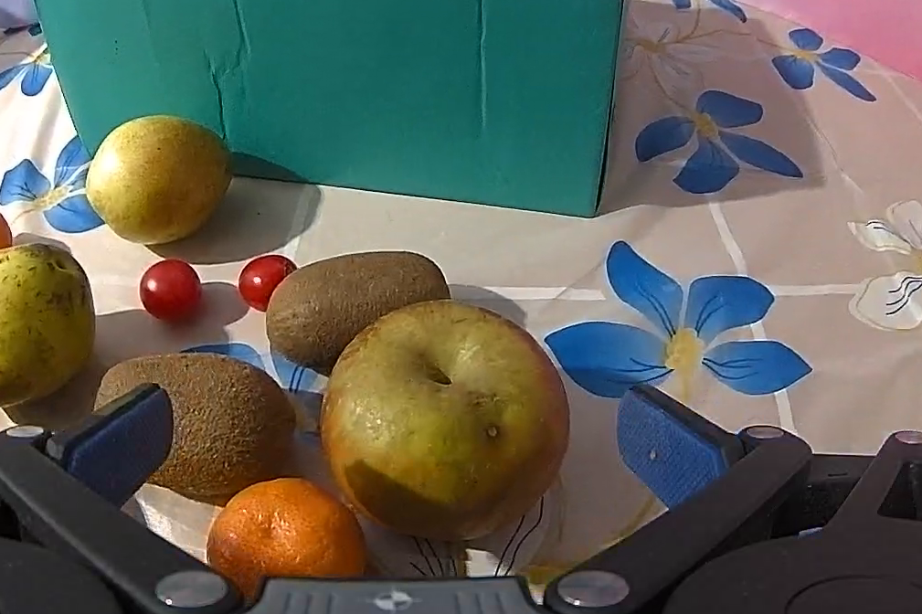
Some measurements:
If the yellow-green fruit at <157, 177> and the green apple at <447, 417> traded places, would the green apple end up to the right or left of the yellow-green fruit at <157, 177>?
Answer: Left.
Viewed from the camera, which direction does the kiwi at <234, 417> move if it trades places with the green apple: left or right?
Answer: Right.
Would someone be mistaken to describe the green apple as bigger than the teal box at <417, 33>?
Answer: Yes.
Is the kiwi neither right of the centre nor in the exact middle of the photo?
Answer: Yes.
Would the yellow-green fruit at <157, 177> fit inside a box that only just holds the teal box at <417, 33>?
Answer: Yes.
